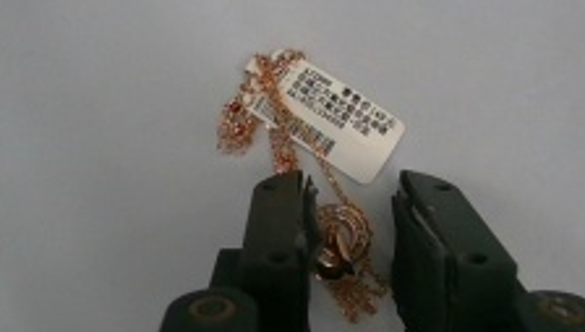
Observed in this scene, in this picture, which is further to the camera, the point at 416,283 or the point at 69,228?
the point at 69,228

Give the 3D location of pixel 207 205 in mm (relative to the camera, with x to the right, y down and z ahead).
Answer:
(-17, 8, 115)

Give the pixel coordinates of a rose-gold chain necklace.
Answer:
(283,129)

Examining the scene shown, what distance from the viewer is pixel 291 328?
0.071 m

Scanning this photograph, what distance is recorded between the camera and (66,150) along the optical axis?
117mm

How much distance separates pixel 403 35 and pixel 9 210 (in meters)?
0.088

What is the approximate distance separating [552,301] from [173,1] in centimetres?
9.1

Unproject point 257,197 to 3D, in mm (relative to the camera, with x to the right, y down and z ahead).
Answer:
(-5, 5, 88)

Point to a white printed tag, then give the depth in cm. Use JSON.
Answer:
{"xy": [346, 124], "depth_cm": 11.4}

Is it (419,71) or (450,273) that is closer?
(450,273)

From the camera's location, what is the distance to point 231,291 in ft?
0.229

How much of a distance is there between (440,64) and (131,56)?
63 mm

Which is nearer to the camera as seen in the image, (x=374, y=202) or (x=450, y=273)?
(x=450, y=273)

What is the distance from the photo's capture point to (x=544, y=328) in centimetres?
6.3

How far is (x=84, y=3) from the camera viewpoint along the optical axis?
4.72 inches

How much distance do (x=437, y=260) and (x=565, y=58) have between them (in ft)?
0.207

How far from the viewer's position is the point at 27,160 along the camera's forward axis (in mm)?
118

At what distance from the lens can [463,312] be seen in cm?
7.0

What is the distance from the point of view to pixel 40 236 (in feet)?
0.381
